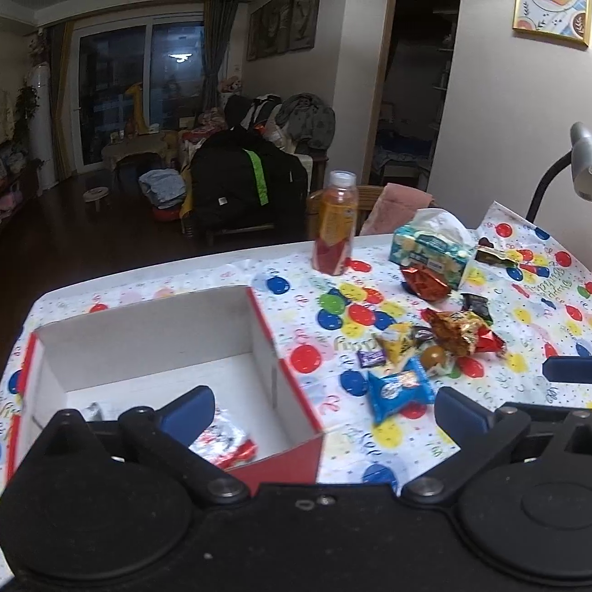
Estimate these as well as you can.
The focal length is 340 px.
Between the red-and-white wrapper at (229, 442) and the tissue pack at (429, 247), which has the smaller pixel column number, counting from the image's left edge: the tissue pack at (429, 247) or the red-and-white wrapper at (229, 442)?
the red-and-white wrapper

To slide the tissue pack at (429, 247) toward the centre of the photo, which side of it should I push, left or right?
right

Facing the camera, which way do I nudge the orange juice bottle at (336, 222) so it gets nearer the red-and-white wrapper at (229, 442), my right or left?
right

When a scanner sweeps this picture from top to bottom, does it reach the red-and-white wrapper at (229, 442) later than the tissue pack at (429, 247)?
yes

